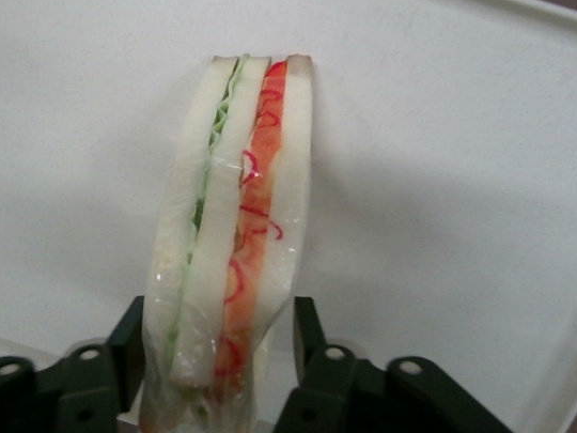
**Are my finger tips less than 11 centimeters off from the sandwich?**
Yep.

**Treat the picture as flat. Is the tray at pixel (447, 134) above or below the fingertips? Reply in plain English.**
The tray at pixel (447, 134) appears above the fingertips in the picture.

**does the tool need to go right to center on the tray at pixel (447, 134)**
Yep.

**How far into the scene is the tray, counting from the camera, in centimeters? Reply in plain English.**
Roughly 19.4 centimeters from the viewpoint.

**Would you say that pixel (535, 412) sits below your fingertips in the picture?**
Yep.

